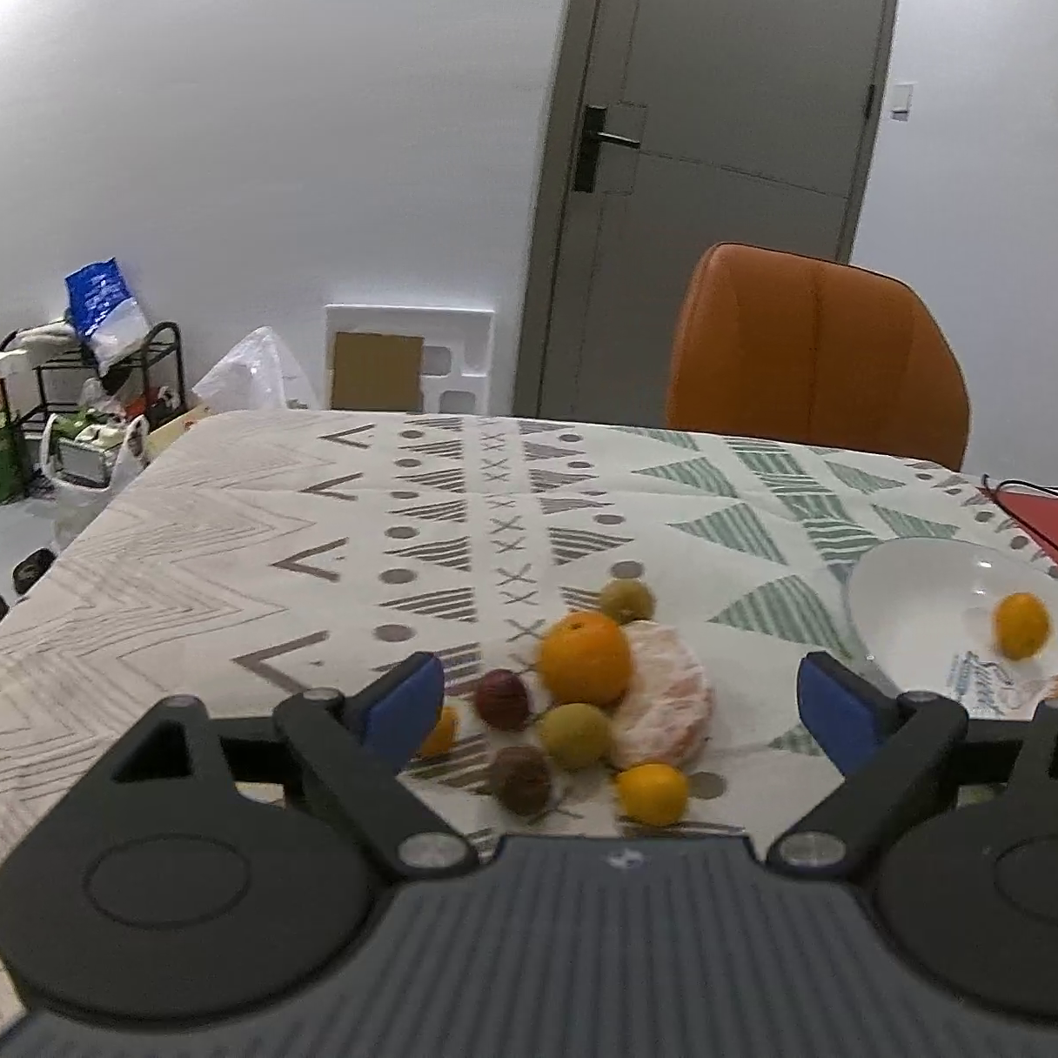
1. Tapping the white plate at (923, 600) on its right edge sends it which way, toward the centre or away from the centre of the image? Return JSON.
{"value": "toward the centre"}
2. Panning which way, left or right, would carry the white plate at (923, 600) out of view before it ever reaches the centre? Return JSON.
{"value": "left"}
